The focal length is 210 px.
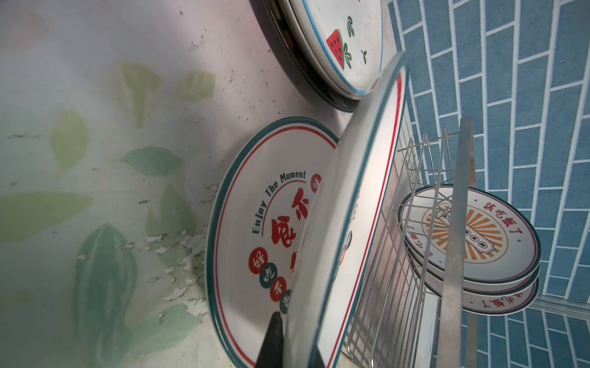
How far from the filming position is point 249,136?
0.16 metres

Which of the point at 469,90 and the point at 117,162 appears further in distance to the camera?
the point at 469,90

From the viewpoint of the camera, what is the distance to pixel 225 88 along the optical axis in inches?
5.71

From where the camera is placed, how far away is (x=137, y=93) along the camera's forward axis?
0.11 meters

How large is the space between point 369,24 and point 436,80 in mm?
298

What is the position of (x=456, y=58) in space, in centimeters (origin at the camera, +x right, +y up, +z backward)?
(33.7, 26.7, -41.2)

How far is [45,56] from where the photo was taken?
0.09 m

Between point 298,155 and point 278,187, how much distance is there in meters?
0.03

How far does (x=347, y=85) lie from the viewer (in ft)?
0.59

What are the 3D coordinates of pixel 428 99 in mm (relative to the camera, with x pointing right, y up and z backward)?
(328, 220, -478)

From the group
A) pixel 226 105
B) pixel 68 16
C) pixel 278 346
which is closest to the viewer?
pixel 278 346

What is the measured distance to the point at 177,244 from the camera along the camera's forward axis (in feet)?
0.40

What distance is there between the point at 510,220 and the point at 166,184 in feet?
1.56

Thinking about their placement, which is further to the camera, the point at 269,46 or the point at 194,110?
the point at 269,46

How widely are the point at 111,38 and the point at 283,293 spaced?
0.18m

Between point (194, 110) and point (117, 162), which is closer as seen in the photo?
point (117, 162)

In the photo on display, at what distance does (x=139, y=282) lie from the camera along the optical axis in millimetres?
108

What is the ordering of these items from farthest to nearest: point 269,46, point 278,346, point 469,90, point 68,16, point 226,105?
point 469,90, point 269,46, point 226,105, point 68,16, point 278,346

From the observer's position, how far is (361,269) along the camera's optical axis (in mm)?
190

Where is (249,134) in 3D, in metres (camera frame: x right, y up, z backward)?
(-0.029, 0.048, -0.159)

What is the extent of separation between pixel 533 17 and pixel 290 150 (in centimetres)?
49.2

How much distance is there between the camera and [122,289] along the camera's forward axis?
0.10m
